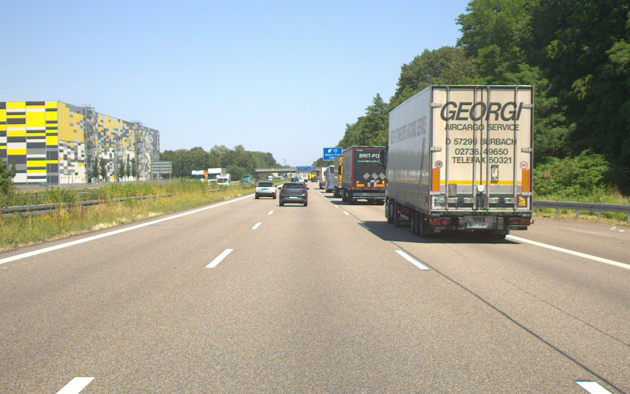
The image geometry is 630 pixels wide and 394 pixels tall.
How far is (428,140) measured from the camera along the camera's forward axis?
109ft

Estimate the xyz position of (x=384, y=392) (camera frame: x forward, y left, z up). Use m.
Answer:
(8.58, -0.50, -1.39)

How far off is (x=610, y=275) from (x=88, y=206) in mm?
22351

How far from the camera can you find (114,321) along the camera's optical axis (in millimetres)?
12650

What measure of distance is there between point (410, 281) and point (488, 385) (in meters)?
9.23

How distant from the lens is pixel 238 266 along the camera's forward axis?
21.0m

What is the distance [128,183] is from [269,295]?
131 feet

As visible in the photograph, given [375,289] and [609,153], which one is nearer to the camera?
[375,289]

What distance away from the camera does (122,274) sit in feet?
61.4

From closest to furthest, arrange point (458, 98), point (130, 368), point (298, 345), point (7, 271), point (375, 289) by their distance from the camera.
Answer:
1. point (130, 368)
2. point (298, 345)
3. point (375, 289)
4. point (7, 271)
5. point (458, 98)

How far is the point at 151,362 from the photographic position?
9.84 meters

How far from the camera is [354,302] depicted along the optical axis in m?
14.9

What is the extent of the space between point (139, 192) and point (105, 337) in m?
47.2

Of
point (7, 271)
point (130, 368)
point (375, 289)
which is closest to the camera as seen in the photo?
point (130, 368)

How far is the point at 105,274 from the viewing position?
18.9m

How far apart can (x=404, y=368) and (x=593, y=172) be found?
6969cm

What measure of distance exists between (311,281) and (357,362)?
7745mm

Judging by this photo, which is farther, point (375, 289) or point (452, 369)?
point (375, 289)

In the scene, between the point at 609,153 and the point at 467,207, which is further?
the point at 609,153

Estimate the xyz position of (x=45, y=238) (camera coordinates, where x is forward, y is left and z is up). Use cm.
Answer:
(2946, 664, -100)

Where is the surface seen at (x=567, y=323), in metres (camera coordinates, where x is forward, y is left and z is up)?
(12.79, -2.70, -1.35)

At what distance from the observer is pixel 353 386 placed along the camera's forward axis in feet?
29.0

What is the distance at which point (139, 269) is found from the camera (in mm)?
19749
